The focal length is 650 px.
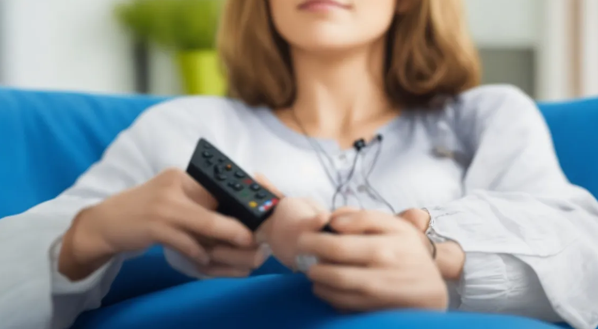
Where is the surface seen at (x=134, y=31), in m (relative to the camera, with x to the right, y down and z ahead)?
(-0.82, -0.66, 3.25)

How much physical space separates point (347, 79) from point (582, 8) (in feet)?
6.58

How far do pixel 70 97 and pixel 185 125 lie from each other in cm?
21

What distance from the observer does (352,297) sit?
1.32ft

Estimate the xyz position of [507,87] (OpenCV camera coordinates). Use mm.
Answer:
(286, -106, 891)

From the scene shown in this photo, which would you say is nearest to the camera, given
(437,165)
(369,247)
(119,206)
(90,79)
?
(369,247)

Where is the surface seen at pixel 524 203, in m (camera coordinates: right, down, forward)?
(0.21, 0.04, 0.60)

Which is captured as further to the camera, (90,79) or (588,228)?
(90,79)

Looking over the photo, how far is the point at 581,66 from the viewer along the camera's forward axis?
256cm

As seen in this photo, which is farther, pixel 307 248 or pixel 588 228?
pixel 588 228

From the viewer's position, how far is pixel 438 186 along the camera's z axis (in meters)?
0.77

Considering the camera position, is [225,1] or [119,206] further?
[225,1]

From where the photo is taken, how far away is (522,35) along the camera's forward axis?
9.20 ft

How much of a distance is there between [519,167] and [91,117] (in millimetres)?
595

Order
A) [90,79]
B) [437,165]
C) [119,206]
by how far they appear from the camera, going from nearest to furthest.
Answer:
[119,206] < [437,165] < [90,79]

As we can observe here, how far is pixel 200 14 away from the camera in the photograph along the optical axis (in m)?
2.93

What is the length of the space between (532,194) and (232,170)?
12.8 inches

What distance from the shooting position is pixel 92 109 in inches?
37.9

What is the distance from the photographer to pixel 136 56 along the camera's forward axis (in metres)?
3.33

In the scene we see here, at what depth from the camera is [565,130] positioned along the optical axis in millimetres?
961

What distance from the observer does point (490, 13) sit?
2828mm

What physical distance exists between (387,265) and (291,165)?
0.41 meters

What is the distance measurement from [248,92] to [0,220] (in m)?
0.43
